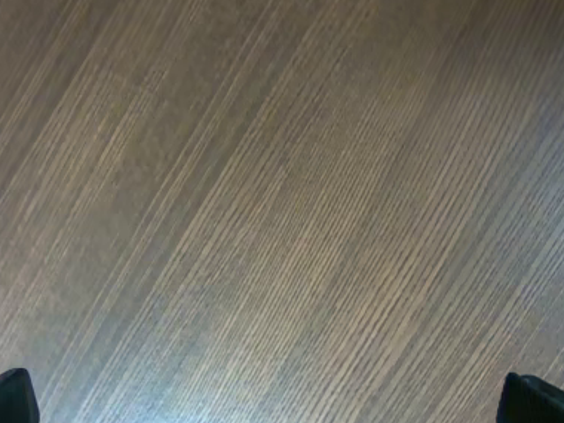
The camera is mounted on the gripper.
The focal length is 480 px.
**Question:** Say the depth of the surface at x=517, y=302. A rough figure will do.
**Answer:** 255 millimetres

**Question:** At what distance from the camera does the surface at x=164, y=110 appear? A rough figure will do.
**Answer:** 300 millimetres

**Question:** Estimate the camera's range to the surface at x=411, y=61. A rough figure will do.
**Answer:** 275 millimetres

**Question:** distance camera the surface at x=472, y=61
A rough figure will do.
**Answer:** 269 millimetres

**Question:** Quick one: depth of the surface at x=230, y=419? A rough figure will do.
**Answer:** 278 millimetres

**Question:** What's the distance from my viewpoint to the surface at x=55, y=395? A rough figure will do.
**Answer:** 299 millimetres

